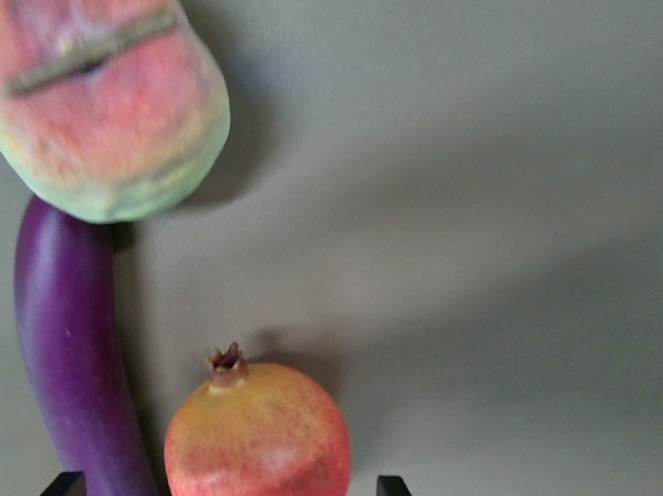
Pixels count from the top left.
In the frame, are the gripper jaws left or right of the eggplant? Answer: Right
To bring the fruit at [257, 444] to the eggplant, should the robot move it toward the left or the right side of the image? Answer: Left
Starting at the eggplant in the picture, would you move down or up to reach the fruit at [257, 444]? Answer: Down
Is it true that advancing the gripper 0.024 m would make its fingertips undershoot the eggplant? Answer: Yep
